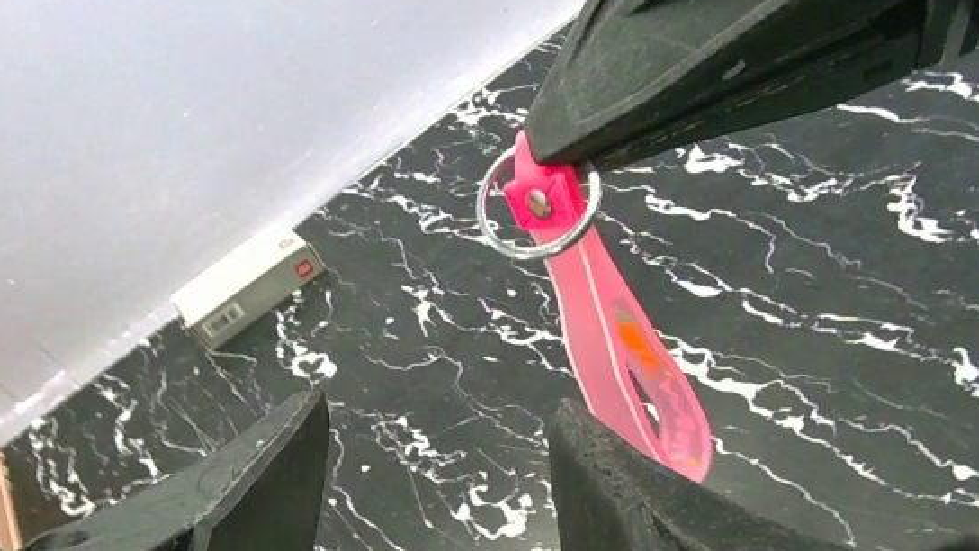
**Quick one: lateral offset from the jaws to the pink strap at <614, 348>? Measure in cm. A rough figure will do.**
4 to the right

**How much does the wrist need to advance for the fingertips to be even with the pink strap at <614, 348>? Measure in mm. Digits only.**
24

